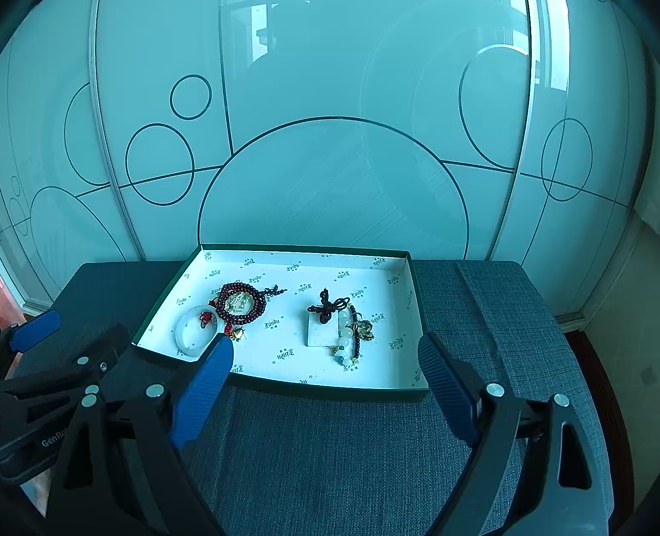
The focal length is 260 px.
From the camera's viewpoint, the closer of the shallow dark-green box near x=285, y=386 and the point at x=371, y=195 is the shallow dark-green box near x=285, y=386.
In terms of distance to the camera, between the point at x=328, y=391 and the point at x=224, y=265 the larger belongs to the point at x=224, y=265.
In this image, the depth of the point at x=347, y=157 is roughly 34 cm.
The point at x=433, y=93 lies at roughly 28 cm from the camera.
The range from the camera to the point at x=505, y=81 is 25 cm.
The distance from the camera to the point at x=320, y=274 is 37 cm.
